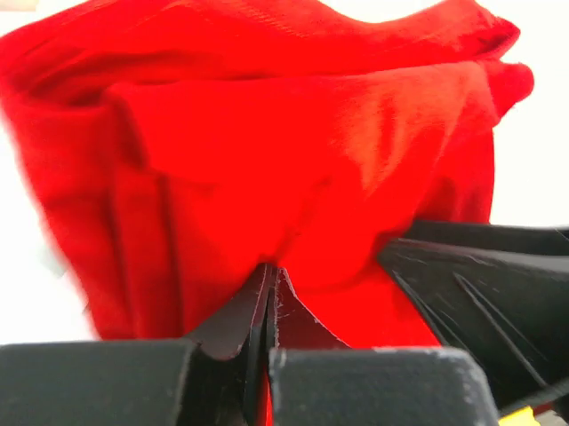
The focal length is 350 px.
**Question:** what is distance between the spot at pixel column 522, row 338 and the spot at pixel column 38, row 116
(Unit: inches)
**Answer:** 6.9 inches

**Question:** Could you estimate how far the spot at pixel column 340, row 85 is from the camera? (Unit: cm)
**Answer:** 11.7 centimetres

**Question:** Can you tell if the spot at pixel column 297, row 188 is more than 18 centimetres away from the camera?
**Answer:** no

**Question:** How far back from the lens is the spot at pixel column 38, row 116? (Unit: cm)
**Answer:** 8.6 centimetres

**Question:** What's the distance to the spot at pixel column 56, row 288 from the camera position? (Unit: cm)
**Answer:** 10.7 centimetres

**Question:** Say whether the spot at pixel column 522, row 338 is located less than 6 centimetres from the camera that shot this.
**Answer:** no

